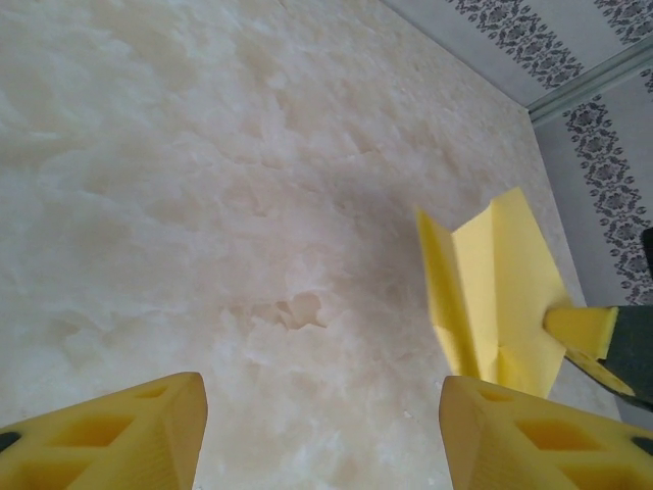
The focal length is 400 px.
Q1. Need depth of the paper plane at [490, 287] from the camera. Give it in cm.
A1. 27.1

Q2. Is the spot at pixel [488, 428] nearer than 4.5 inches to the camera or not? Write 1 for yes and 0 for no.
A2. 1

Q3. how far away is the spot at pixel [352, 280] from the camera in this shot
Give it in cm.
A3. 33.7

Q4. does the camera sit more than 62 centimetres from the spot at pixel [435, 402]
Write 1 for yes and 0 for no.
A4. 0

